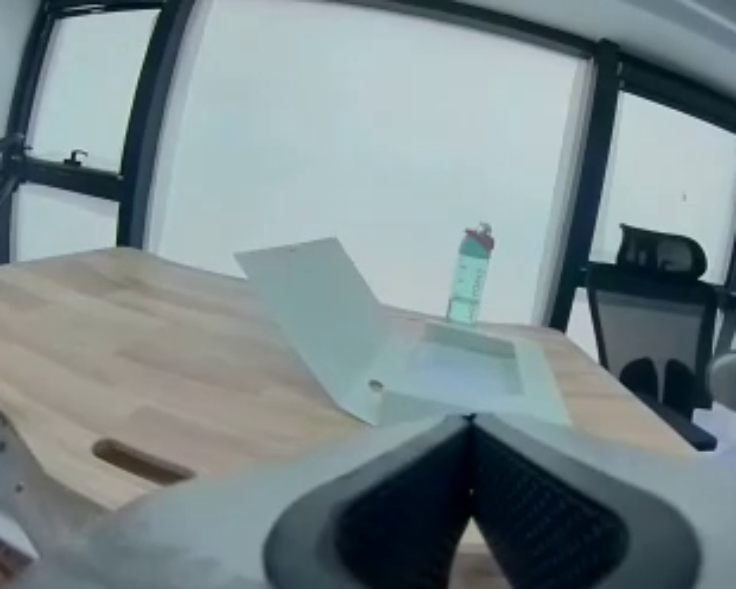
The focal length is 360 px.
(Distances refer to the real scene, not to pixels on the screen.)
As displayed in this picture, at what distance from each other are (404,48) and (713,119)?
1.30m

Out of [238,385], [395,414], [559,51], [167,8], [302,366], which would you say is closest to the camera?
[395,414]

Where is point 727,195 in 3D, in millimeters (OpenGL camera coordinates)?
(1492, 364, -982)

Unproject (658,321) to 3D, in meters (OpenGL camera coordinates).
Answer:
(0.855, -0.117, -0.856)

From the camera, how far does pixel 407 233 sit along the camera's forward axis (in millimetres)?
1251

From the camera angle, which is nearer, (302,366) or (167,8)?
(302,366)

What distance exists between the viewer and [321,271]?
0.64 metres

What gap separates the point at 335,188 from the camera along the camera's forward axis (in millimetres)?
1254

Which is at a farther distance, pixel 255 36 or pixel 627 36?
pixel 255 36

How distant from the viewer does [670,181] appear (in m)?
1.01

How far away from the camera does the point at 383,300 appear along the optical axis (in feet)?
4.32

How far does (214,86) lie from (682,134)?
187.3cm

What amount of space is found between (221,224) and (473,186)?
95.2cm

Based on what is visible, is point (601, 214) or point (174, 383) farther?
point (601, 214)

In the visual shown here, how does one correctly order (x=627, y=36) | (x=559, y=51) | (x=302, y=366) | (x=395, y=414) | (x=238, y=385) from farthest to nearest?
1. (x=559, y=51)
2. (x=627, y=36)
3. (x=302, y=366)
4. (x=238, y=385)
5. (x=395, y=414)

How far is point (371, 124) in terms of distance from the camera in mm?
1184

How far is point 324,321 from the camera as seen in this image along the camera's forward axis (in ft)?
1.83

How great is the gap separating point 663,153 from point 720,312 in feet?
2.56

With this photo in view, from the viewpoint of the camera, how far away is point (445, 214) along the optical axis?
121.6 cm

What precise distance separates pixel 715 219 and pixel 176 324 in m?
1.83

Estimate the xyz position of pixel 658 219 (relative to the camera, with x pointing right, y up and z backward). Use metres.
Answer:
(1.105, 0.257, -1.058)

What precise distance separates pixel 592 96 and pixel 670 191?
1.667 feet

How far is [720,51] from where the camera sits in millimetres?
628
